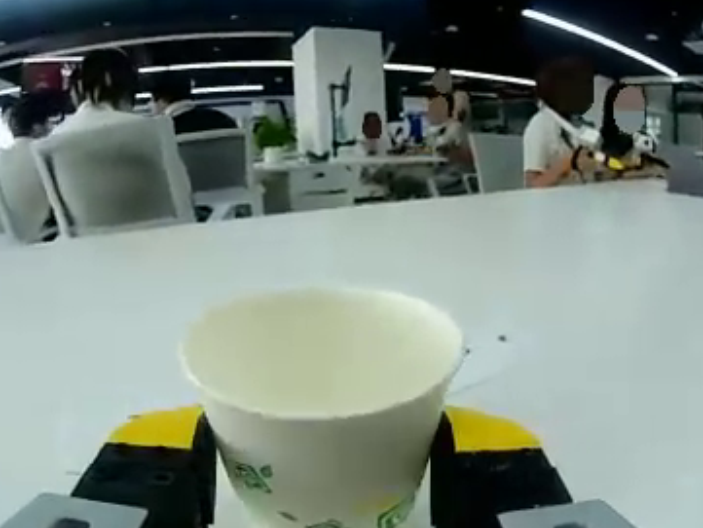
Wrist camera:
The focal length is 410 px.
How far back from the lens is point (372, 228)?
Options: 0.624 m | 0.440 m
0.624 m
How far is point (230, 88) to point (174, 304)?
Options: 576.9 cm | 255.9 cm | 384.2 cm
576.9 cm
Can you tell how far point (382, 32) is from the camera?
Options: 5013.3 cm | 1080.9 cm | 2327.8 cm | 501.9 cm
501.9 cm
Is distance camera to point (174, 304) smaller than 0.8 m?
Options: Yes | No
Yes
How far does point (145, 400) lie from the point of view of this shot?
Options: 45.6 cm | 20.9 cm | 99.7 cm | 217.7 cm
20.9 cm
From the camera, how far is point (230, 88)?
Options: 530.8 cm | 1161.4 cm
530.8 cm
